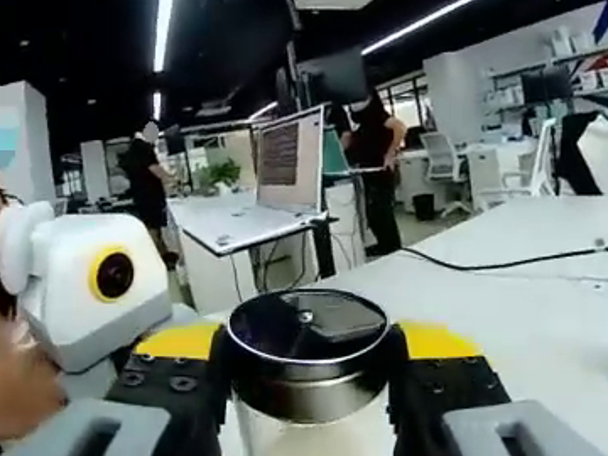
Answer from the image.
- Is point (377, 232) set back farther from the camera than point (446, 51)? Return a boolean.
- false
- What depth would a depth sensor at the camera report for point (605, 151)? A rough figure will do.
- 0.8 metres
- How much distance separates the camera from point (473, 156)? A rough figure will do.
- 3.2 metres
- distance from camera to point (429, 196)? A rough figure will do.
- 3.9 metres
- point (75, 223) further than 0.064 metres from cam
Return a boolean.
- true
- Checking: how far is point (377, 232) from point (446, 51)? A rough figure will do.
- 4.5 metres
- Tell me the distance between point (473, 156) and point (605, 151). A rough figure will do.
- 2.5 metres
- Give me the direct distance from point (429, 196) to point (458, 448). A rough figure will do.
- 4.2 metres
